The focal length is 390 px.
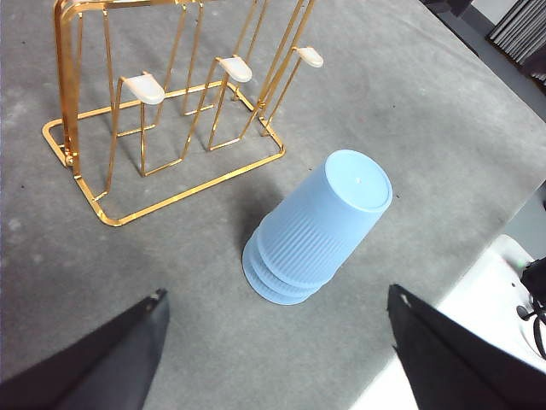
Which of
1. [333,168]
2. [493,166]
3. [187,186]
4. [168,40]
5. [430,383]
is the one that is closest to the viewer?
[430,383]

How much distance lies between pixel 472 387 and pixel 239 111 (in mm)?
453

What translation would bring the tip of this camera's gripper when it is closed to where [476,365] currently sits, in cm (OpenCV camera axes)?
(3.8, 0.2, -4.6)

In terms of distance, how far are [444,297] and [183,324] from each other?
0.303 meters

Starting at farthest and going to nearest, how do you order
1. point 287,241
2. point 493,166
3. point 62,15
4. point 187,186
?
point 493,166, point 187,186, point 287,241, point 62,15

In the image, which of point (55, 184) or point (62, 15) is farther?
point (55, 184)

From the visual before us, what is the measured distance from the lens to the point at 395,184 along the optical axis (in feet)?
1.752

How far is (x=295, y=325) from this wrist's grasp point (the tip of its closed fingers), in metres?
0.260

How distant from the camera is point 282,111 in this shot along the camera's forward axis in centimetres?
52.4

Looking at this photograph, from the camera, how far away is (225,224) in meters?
0.398

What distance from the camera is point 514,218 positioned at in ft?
1.975

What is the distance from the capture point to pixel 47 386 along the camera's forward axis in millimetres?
73

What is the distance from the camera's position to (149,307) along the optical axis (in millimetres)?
107

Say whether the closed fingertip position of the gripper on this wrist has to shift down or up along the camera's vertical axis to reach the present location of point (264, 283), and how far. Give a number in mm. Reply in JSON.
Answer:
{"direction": "down", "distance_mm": 41}

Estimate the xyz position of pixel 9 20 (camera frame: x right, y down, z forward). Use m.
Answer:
(-0.300, -0.205, 0.428)

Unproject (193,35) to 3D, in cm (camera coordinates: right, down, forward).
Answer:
(-11.9, -23.4, 53.5)

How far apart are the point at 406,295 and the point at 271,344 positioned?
0.857 ft

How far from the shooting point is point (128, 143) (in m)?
0.405

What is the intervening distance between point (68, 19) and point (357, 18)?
0.636 meters

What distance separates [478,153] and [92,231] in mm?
599

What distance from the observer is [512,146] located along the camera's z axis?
0.714 metres

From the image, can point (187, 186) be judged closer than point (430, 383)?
No

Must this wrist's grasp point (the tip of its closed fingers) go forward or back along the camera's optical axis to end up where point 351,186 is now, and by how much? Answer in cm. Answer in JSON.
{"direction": "forward", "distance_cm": 15.3}

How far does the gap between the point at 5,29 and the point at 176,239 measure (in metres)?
0.305

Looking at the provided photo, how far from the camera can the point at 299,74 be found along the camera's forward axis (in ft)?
1.908

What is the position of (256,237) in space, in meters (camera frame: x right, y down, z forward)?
(-0.022, 0.031, 0.366)

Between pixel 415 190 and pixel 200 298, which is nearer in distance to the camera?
pixel 200 298
